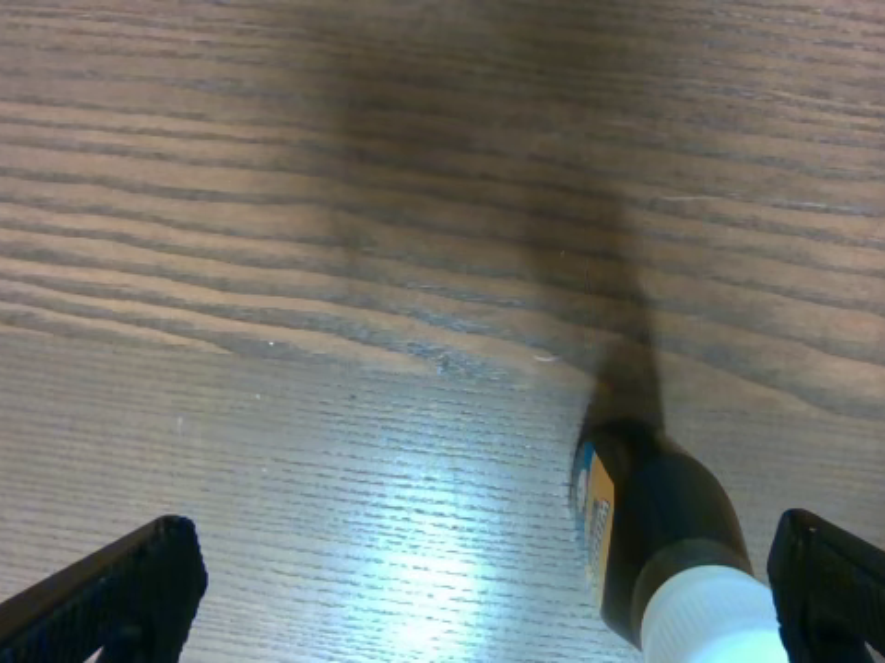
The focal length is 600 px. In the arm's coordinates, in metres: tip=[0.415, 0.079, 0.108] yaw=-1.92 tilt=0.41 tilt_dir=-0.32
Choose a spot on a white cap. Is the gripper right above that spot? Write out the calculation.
White cap: pixel (710, 617)
Where the gripper would land: (473, 411)
Gap right in the picture ≈ 0.043 m
Gap up in the picture ≈ -0.017 m
Picture right, in the arm's axes = (cos(yaw), sin(yaw)) = (cos(-1.92), sin(-1.92)) = (-0.342, -0.940)
Picture up, in the arm's axes = (-sin(yaw), cos(yaw)) = (0.940, -0.342)
Move = gap right * picture right + gap up * picture up = 0.043 * (-0.342, -0.940) + (-0.017) * (0.940, -0.342) = (-0.031, -0.035) m
New position = tip + move = (0.415, 0.079) + (-0.031, -0.035) = (0.384, 0.044) m
Length of the move = sqrt((-0.031)^2 + (-0.035)^2) = 0.047 m
Lined up (within 0.02 m)? 0.047 >= 0.02, so no
